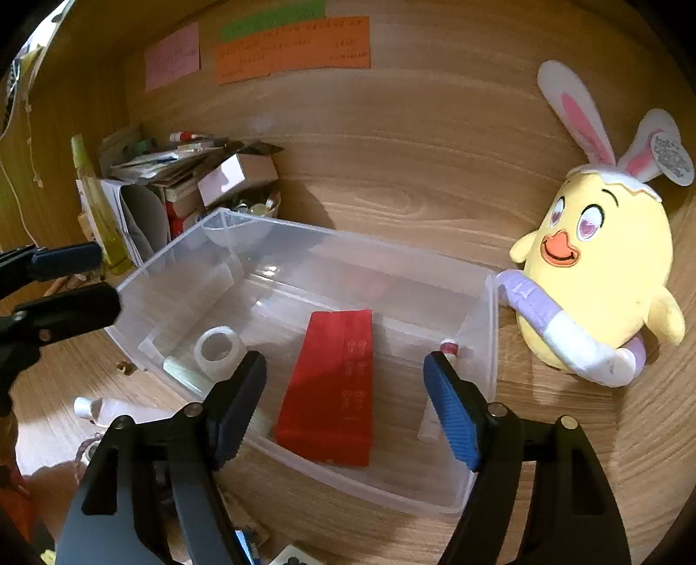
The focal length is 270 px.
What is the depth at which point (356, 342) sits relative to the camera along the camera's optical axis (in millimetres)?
207

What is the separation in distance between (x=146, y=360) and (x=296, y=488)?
0.119m

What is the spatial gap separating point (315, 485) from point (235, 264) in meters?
0.230

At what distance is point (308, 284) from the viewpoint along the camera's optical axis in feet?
0.837

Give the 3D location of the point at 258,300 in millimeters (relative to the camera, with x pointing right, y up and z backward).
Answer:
(-86, -12, -260)

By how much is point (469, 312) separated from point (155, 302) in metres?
0.264

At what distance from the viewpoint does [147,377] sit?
18.6cm

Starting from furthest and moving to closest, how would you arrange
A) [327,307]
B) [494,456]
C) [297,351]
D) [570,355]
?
[327,307] > [297,351] > [570,355] > [494,456]

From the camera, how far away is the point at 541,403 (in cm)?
16.4

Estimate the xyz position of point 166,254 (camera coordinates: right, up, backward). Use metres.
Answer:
(-0.152, 0.029, -0.193)

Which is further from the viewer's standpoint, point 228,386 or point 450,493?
point 450,493

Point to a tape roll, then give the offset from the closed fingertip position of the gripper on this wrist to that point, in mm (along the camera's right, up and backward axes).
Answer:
(218, 348), offset (-99, -10, -60)

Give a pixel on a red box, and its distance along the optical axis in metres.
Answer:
[335, 391], 0.163 metres

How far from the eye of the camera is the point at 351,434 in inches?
5.35

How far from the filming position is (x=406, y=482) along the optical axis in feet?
0.443

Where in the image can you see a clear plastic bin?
[348,244]

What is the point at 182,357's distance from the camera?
20.5cm

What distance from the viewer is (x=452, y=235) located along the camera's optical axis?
0.960 feet

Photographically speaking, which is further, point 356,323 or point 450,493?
point 356,323

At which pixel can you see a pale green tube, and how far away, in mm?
(183, 374), 192 mm

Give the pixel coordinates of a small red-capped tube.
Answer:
(448, 348)

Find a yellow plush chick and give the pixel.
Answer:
(596, 270)

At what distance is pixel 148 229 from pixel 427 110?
1.124 feet
